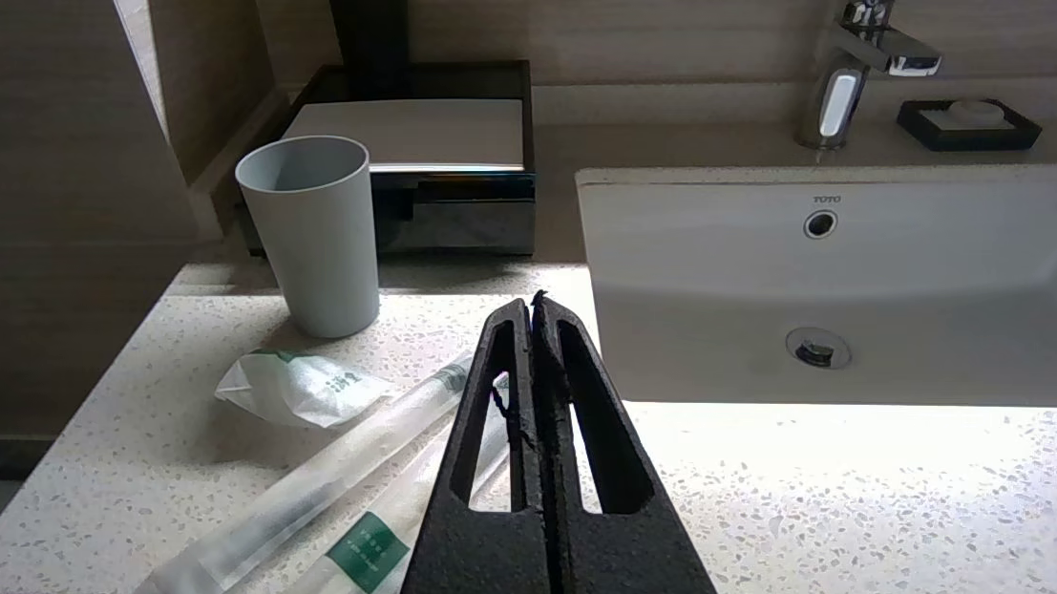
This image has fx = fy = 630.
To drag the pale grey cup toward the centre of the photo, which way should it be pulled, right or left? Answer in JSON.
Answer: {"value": "right"}
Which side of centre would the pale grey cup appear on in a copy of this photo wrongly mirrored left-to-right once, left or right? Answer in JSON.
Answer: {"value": "right"}
